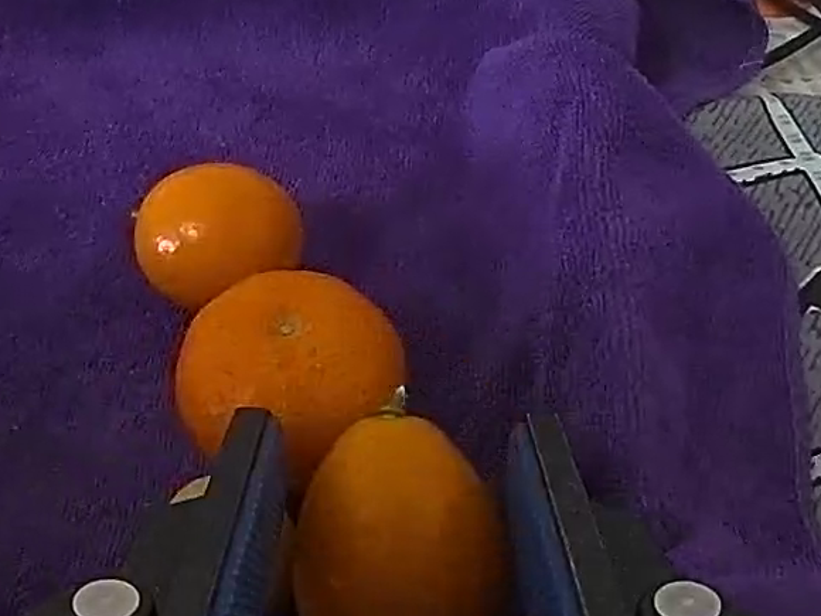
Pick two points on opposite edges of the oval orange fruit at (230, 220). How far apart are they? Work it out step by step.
Physical size ≈ 3.2 cm
Edges: (138, 260), (289, 196)
Size in the image = sqrt((289 - 138)^2 + (260 - 196)^2) = 164 px
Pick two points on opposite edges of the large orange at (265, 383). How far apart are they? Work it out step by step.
Physical size ≈ 3.7 cm
Edges: (199, 448), (359, 293)
Size in the image = sqrt((359 - 199)^2 + (448 - 293)^2) = 223 px
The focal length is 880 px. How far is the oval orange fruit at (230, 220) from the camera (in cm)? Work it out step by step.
Distance = focal length * physical size / size in the image = 880 * 3.2 / 164 = 17.2 cm
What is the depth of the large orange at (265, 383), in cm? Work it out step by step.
Distance = focal length * physical size / size in the image = 880 * 3.7 / 223 = 14.6 cm
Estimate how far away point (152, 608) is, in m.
0.075
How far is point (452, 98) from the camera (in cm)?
22.5
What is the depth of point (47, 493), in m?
0.146
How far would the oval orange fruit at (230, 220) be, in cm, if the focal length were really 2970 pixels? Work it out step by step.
Distance = focal length * physical size / size in the image = 2970 * 3.2 / 164 = 58.0 cm
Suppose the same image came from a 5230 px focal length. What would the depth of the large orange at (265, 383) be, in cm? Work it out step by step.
Distance = focal length * physical size / size in the image = 5230 * 3.7 / 223 = 86.8 cm
